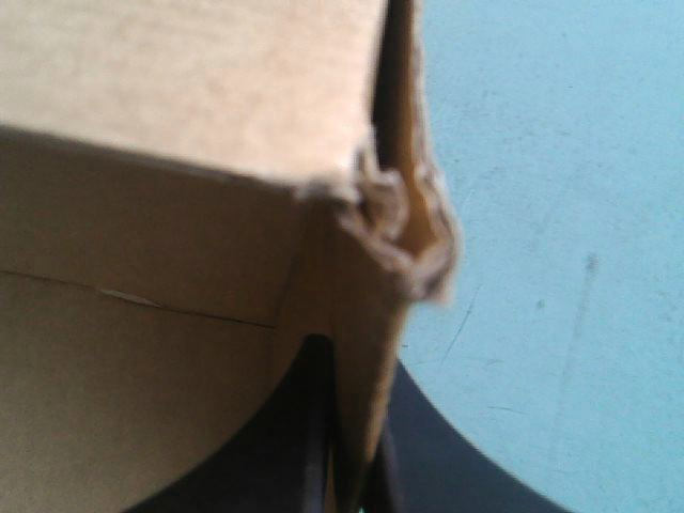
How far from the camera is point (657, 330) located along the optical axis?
269 mm

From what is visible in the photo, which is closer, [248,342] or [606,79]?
[248,342]

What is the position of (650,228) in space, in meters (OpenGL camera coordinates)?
(0.167, 0.002, -0.288)

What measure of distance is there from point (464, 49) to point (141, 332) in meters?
0.237

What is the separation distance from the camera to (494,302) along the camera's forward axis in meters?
0.265

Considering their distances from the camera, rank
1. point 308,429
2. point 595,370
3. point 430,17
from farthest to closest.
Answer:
1. point 430,17
2. point 595,370
3. point 308,429

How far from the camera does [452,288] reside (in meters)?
0.262

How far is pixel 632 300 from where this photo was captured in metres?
0.273

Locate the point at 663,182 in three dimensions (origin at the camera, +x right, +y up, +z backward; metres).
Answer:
(0.181, 0.028, -0.299)

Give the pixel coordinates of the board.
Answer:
[161,108]

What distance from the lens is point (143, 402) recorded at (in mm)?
203

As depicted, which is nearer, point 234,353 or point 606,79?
point 234,353

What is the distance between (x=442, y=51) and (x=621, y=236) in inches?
5.66

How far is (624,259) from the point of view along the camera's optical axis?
0.920 feet

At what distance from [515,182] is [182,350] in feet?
0.629

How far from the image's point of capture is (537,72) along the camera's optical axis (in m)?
0.315

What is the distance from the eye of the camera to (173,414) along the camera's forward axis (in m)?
0.203

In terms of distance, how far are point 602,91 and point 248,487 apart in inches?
12.68
